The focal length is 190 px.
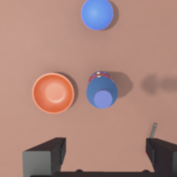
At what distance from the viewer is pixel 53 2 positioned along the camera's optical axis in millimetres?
403

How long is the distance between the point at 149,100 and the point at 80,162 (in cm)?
23.6

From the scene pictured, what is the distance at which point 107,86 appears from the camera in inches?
12.77

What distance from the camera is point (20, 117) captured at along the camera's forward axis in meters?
0.465

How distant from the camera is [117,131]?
0.464 meters

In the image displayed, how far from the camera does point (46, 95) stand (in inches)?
17.58

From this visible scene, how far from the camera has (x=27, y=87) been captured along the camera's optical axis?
1.469 feet

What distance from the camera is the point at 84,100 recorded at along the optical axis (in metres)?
0.450

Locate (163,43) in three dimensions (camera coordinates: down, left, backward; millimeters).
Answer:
(-103, -172, -414)

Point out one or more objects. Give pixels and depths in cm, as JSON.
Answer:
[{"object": "bowl", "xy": [53, 93], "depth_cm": 44.5}, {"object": "ball", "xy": [97, 13], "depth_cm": 34.4}, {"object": "pen", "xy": [153, 131], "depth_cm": 45.4}, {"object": "bottle", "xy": [101, 90], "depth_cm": 30.5}]

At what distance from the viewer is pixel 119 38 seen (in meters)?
0.416

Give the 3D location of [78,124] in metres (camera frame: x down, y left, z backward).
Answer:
(0.088, 0.024, -0.464)

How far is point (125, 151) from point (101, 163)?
6.9 centimetres
